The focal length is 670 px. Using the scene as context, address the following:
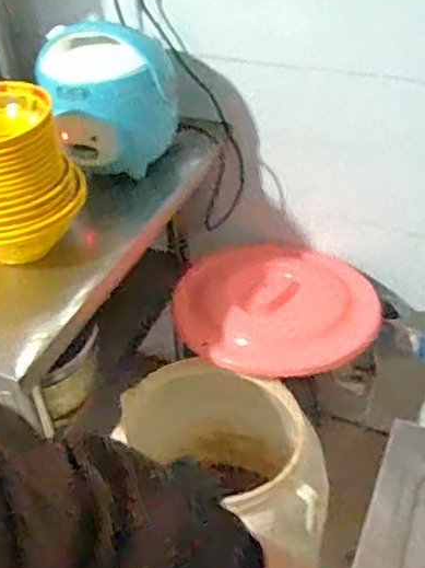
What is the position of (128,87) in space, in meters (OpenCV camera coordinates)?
(-0.133, -0.311, 1.054)

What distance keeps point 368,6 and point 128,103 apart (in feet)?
1.42

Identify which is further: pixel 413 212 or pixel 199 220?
pixel 413 212

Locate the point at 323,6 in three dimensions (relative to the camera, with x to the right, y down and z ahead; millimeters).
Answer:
(193, -482, 1183)

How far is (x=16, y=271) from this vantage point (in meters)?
1.12

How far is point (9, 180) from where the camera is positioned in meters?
0.95

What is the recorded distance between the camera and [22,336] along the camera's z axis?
0.91 meters

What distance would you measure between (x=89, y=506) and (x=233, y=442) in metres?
0.93

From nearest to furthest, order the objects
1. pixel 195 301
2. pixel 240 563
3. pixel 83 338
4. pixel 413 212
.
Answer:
1. pixel 240 563
2. pixel 83 338
3. pixel 195 301
4. pixel 413 212

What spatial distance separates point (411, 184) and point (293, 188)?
9.18 inches

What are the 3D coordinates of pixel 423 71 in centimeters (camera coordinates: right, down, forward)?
(37.1, -37.5, 121.9)

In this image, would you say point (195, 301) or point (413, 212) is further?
point (413, 212)

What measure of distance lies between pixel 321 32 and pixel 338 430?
2.702 ft

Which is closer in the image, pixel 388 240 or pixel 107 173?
pixel 107 173

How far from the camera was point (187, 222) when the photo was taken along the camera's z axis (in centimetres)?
125.1

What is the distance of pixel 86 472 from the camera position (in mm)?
310

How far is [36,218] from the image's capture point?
95.7cm

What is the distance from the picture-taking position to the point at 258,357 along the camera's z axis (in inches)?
46.09

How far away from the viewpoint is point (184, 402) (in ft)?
3.93

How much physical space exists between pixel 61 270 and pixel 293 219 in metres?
0.57

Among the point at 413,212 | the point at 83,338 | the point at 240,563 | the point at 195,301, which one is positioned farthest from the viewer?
the point at 413,212

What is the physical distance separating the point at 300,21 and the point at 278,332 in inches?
21.96

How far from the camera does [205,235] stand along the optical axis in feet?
4.85
